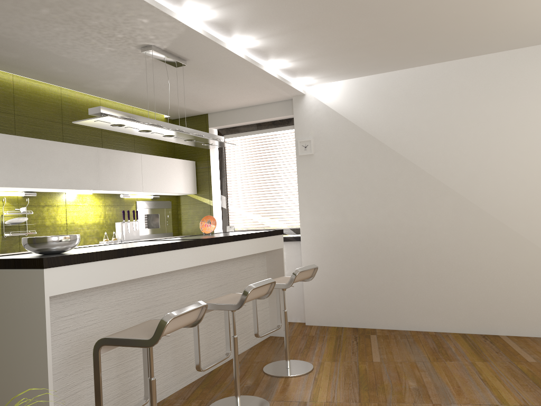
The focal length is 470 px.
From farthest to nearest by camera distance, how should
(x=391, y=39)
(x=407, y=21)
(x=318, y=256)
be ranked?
(x=318, y=256) > (x=391, y=39) > (x=407, y=21)

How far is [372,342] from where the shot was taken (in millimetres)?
4567

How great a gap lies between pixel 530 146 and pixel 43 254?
4242mm

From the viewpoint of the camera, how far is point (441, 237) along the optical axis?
15.7 feet

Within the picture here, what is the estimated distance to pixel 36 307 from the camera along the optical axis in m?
2.36

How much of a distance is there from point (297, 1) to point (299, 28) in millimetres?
472

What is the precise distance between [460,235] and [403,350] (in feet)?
4.35

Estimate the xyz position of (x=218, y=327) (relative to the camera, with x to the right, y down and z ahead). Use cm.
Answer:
(-45, 109, 412)

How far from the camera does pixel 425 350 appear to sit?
422 centimetres

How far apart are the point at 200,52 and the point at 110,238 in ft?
7.96

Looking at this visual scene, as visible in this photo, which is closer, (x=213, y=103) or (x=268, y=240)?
(x=268, y=240)

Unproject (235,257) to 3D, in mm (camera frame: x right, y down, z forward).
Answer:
(-300, 473, 4056)

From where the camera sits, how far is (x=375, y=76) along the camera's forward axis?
16.7 feet

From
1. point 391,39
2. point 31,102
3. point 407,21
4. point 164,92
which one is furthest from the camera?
point 164,92

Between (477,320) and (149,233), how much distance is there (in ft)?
12.5

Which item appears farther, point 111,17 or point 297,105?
point 297,105

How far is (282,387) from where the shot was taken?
3.49 meters

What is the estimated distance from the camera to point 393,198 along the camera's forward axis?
4999 mm

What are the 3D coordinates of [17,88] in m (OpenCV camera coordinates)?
(-2.31, -1.05, 4.28)

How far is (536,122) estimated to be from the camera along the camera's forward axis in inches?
174

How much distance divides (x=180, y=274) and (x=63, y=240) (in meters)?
1.16

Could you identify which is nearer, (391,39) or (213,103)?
(391,39)

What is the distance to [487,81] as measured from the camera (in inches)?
182
